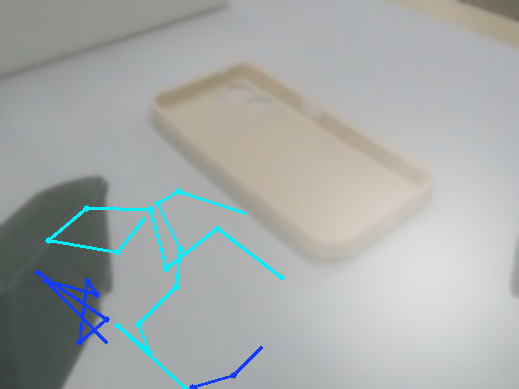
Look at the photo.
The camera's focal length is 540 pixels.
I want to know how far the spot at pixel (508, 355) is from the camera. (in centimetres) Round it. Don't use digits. Twenty-one centimetres
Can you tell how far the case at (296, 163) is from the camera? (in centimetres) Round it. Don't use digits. Thirty centimetres
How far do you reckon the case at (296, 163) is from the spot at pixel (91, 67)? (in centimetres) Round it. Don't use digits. Eighteen centimetres
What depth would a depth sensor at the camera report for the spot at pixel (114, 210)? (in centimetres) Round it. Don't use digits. Twenty-seven centimetres
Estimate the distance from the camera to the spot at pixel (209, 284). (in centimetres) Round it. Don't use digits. Twenty-four centimetres
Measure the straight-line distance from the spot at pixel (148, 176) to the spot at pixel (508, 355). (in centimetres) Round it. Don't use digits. Nineteen centimetres
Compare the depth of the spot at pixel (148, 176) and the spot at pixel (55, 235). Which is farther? The spot at pixel (148, 176)
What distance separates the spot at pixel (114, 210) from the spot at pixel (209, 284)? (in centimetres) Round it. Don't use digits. Seven centimetres
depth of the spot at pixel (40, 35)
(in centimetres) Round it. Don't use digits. Thirty-seven centimetres
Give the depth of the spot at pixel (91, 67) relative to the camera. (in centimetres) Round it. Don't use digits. Thirty-eight centimetres
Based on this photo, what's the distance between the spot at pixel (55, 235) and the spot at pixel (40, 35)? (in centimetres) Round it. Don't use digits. Thirty-four centimetres
